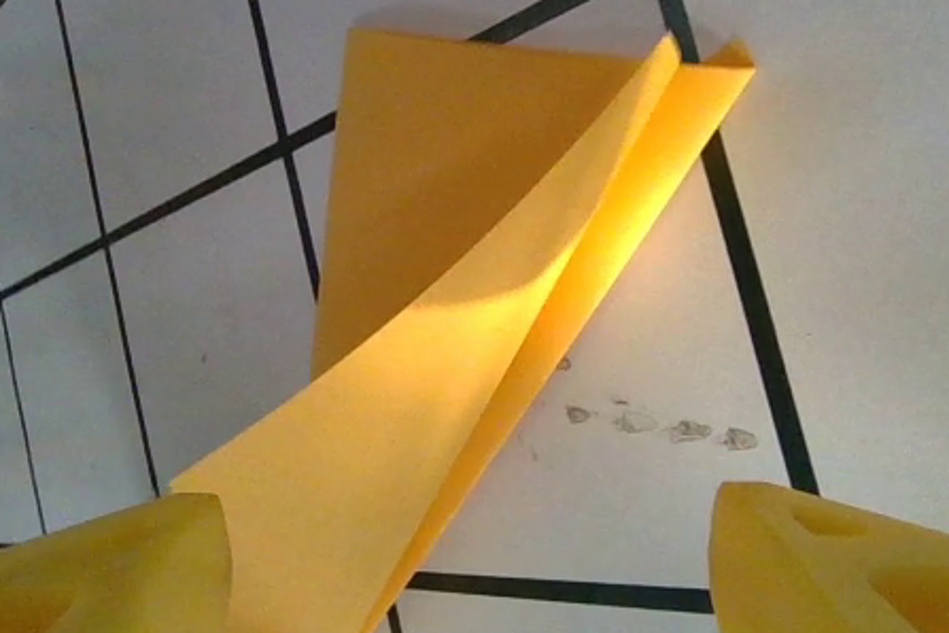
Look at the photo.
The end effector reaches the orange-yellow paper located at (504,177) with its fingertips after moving 0.8 cm right, 1.3 cm up and 7.0 cm forward.
